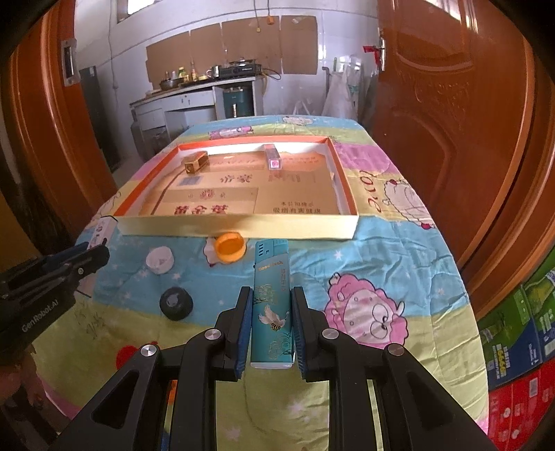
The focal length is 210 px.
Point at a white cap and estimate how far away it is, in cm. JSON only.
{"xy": [160, 259], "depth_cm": 19.9}
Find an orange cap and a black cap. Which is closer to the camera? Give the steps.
Orange cap: at (230, 247), depth ≈ 20.9 cm
Black cap: at (176, 303), depth ≈ 16.4 cm
Comparison: 16.4 < 20.9
Closer: black cap
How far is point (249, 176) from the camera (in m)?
0.31
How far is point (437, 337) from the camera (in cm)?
13.3
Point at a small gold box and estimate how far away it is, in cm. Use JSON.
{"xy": [195, 162], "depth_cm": 33.5}
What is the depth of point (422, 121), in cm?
51.1
